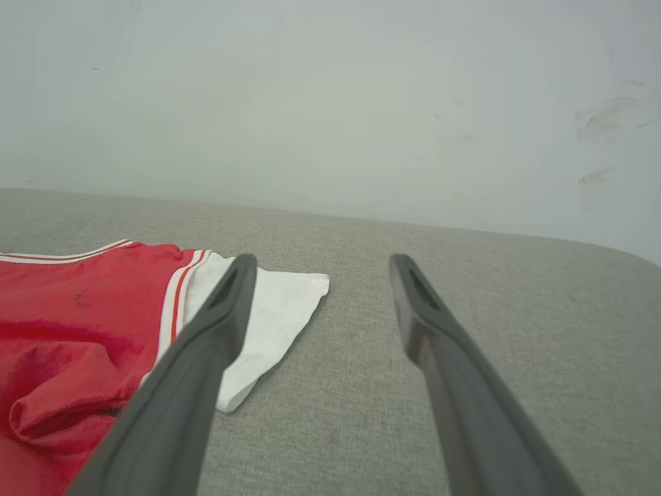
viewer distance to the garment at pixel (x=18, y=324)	21.9 centimeters.
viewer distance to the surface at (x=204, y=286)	27.3 centimeters.
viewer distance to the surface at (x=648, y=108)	48.7 centimeters.
